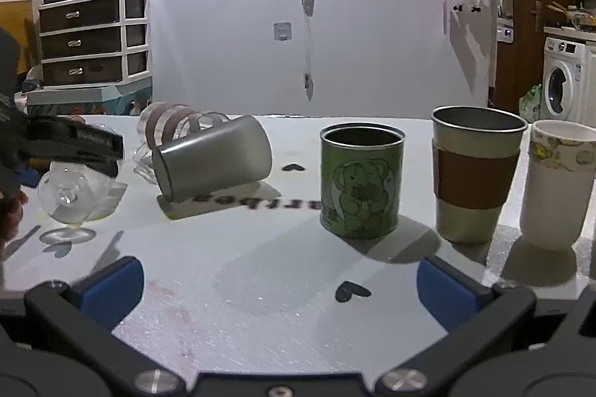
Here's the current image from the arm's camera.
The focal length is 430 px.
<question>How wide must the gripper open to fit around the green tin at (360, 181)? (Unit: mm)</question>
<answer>About 68 mm</answer>
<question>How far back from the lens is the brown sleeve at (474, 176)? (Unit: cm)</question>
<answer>About 30 cm</answer>
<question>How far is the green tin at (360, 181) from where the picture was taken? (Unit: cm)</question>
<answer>About 34 cm</answer>
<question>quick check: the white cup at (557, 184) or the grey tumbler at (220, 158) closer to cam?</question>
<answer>The white cup</answer>
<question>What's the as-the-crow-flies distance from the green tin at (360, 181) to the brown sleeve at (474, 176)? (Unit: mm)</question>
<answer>About 91 mm</answer>
